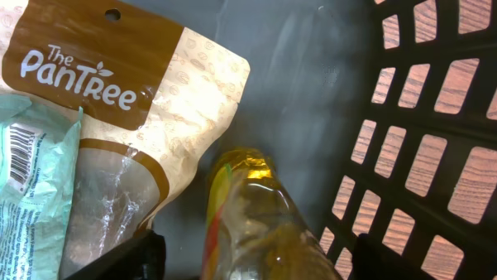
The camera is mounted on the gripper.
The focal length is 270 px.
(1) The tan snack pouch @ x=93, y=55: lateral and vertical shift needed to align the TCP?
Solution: 3.1 in to the left / 2.2 in up
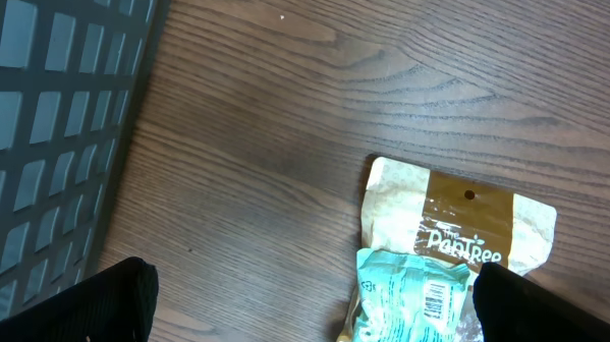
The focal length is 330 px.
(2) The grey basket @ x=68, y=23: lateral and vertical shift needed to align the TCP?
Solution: 4.3 in to the left / 2.5 in up
